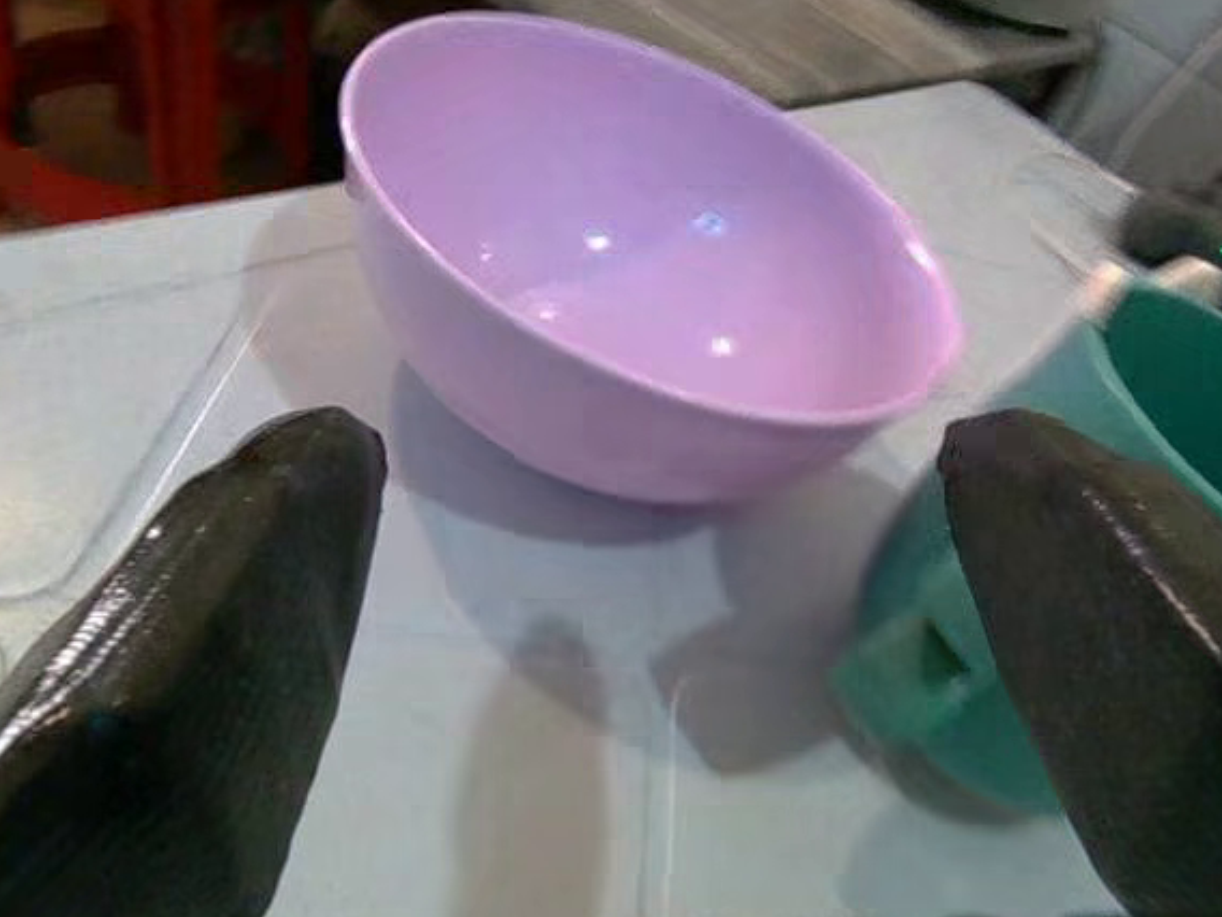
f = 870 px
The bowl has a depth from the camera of 0.25 metres.
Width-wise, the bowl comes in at 0.12 metres.
